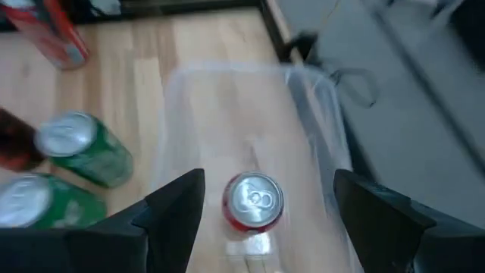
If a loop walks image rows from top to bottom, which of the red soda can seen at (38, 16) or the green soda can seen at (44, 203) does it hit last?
The green soda can.
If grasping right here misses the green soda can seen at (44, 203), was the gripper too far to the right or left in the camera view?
Right.
